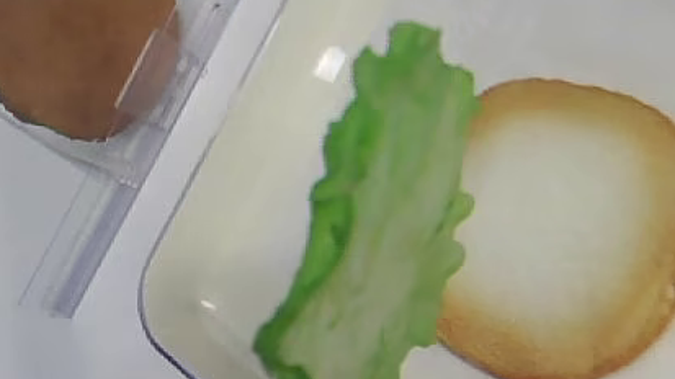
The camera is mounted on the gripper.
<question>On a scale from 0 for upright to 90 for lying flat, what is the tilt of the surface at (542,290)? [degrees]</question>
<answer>89°.</answer>
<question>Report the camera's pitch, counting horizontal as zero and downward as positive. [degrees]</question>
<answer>56°.</answer>
